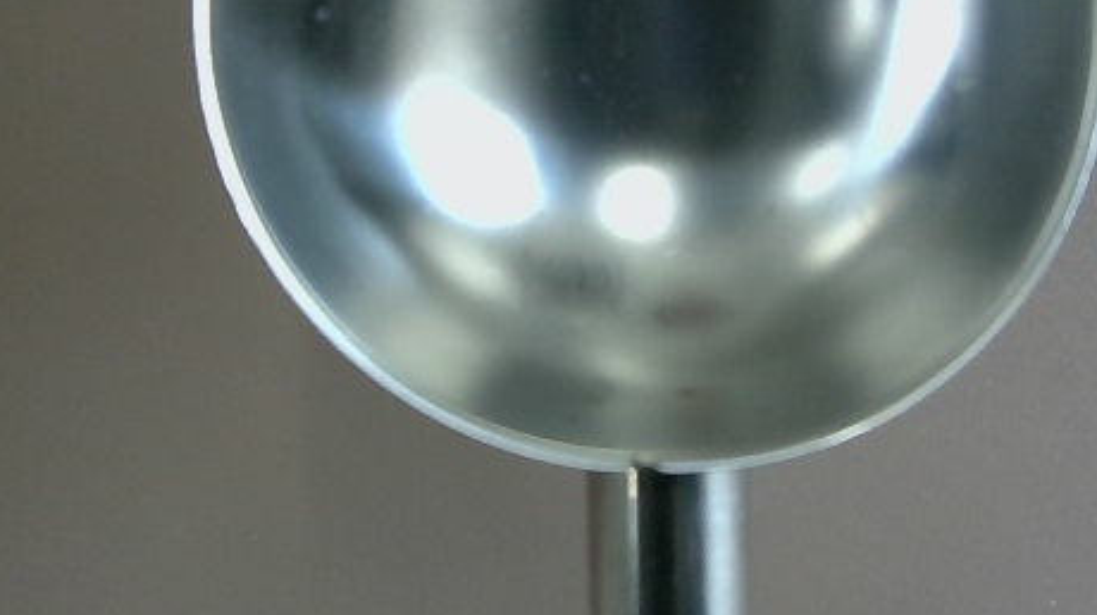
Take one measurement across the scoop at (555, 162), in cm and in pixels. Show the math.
True size ≈ 12.6 cm
Opposite edges: (220, 162), (1088, 162)
Apparent size = 1088 - 220 = 868 px
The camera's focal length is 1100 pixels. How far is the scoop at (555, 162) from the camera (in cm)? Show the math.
Distance = focal length · true size / apparent size = 1100 · 12.6 / 868 = 16.0 cm
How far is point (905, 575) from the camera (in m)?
0.273
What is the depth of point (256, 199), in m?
0.147
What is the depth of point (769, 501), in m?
0.269
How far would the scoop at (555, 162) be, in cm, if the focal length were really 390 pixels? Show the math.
Distance = focal length · true size / apparent size = 390 · 12.6 / 868 = 5.7 cm
